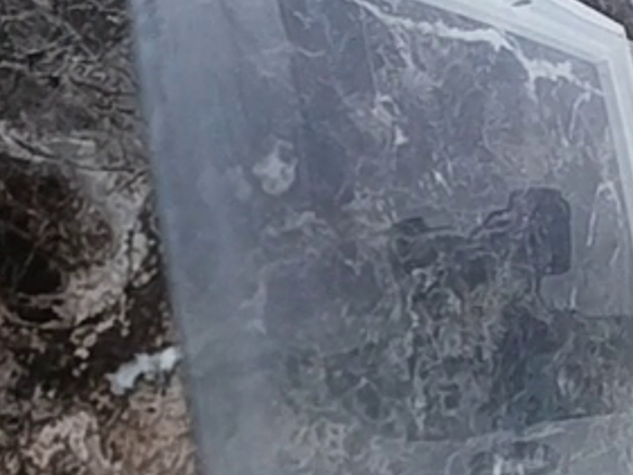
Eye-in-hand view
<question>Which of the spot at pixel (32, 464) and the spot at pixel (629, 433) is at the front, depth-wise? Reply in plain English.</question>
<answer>Out of the spot at pixel (32, 464) and the spot at pixel (629, 433), closest to the camera is the spot at pixel (32, 464).</answer>
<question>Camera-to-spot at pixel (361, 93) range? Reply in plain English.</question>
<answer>From the lens, the spot at pixel (361, 93) is about 0.217m away.</answer>
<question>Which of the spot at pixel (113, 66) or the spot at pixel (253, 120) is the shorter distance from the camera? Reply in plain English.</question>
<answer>Between the spot at pixel (253, 120) and the spot at pixel (113, 66), the nearer to the camera turns out to be the spot at pixel (113, 66).</answer>
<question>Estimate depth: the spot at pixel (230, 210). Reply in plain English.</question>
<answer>The spot at pixel (230, 210) has a depth from the camera of 0.167m.</answer>
